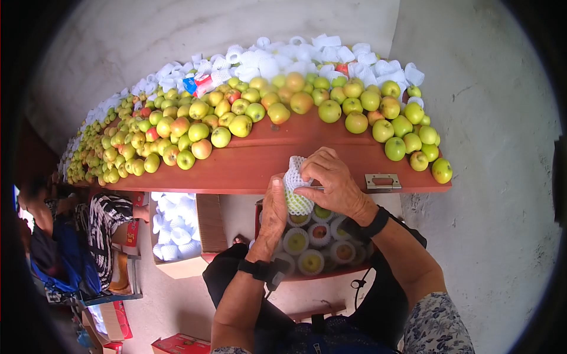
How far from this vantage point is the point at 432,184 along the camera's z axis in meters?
0.424

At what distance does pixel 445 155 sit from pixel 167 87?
1216 millimetres

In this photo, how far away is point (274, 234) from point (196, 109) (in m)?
0.453

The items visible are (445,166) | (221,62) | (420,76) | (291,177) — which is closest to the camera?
(291,177)

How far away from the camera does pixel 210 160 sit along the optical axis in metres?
0.511

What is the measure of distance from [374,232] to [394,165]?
0.830 feet

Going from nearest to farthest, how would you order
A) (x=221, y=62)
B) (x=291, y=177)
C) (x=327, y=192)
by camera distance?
1. (x=327, y=192)
2. (x=291, y=177)
3. (x=221, y=62)

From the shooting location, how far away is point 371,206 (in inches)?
11.40

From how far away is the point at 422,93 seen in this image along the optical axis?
20.64 inches

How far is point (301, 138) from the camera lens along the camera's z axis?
52.4 centimetres

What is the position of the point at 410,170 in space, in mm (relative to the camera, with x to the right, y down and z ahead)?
(343, -30, 438)

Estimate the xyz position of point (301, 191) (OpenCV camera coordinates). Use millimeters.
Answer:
(17, 17, 305)

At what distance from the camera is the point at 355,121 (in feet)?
1.539

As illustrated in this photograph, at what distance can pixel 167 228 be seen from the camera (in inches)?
23.37

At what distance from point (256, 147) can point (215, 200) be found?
37.2cm

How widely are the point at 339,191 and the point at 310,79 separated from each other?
1.534 ft

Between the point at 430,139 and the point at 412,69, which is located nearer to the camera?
the point at 430,139

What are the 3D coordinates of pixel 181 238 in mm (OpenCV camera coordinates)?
(-419, 217, 572)

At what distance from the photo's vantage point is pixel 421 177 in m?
0.427

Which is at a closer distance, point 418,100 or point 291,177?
point 291,177

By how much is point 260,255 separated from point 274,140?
0.338m

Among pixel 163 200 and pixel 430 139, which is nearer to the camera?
pixel 430 139

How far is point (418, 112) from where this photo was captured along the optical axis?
0.408 metres
